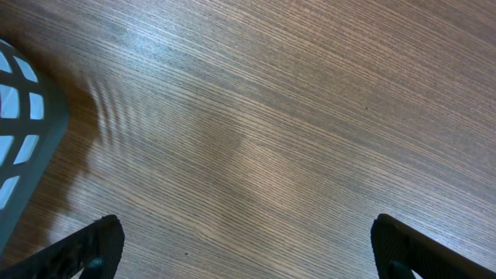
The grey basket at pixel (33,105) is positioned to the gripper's left.
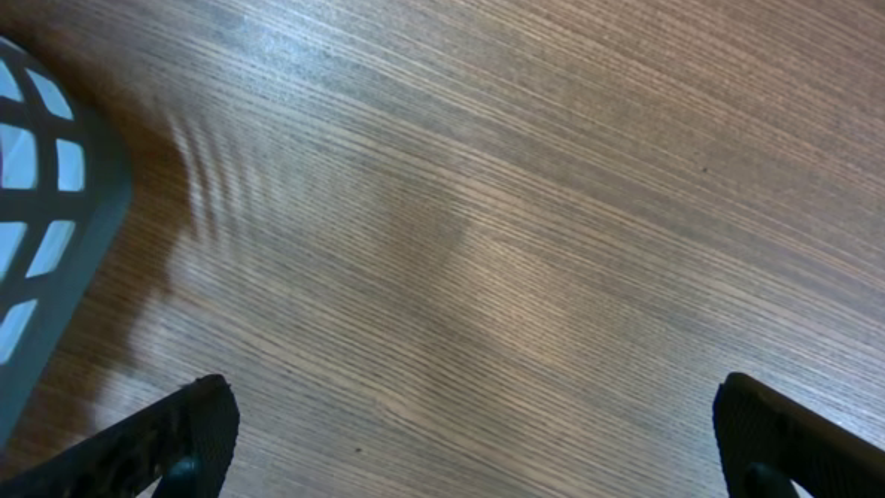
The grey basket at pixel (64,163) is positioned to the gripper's left.
